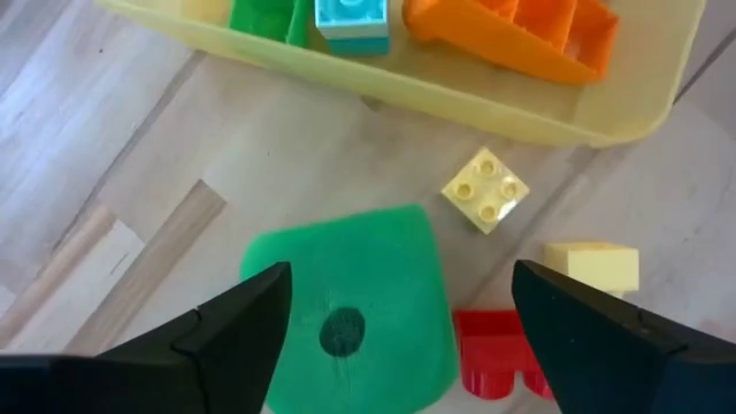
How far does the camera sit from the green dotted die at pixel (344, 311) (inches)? 5.2 in
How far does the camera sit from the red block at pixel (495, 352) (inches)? 7.0 in
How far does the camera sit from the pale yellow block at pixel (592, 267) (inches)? 6.8 in
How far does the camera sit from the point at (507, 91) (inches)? 8.0 in
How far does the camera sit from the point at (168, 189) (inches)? 8.8 in
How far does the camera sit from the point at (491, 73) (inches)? 8.0 in
